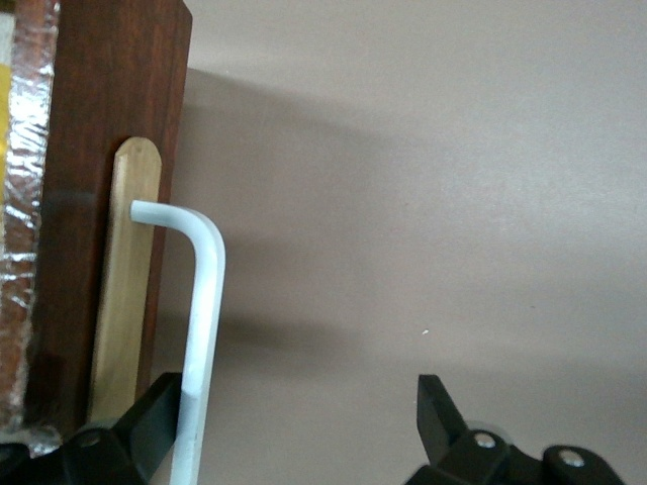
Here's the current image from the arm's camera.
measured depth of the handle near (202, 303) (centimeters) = 13.3
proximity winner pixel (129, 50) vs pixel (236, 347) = pixel (129, 50)
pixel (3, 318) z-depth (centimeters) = 11.0
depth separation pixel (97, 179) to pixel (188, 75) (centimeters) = 14.5
